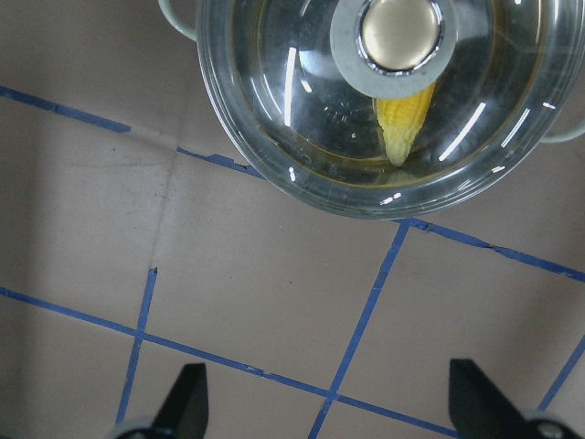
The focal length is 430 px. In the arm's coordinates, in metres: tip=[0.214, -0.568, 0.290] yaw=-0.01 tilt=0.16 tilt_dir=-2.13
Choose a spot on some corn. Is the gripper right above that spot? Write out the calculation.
Corn: pixel (400, 116)
Where the gripper would land: (329, 206)
Gap right in the image ≈ 0.053 m
Gap up in the image ≈ 0.091 m
Image right, in the arm's axes = (cos(yaw), sin(yaw)) = (cos(-0.01), sin(-0.01)) = (1.000, -0.010)
Image up, in the arm's axes = (-sin(yaw), cos(yaw)) = (0.010, 1.000)
Move = gap right * image right + gap up * image up = 0.053 * (1.000, -0.010) + 0.091 * (0.010, 1.000) = (0.054, 0.090) m
New position = tip + move = (0.214, -0.568) + (0.054, 0.090) = (0.268, -0.478) m
Length of the move = sqrt(0.054^2 + 0.090^2) = 0.105 m
Lined up (within 0.02 m)? 0.105 >= 0.02, so no
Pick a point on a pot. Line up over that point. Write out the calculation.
Pot: pixel (378, 109)
Where the gripper would land: (329, 206)
Gap right in the image ≈ 0.038 m
Gap up in the image ≈ 0.096 m
Image right, in the arm's axes = (cos(yaw), sin(yaw)) = (cos(-0.01), sin(-0.01)) = (1.000, -0.010)
Image up, in the arm's axes = (-sin(yaw), cos(yaw)) = (0.010, 1.000)
Move = gap right * image right + gap up * image up = 0.038 * (1.000, -0.010) + 0.096 * (0.010, 1.000) = (0.039, 0.096) m
New position = tip + move = (0.214, -0.568) + (0.039, 0.096) = (0.253, -0.472) m
Length of the move = sqrt(0.039^2 + 0.096^2) = 0.104 m
Lined up already (within 0.02 m)? 0.104 >= 0.02, so no
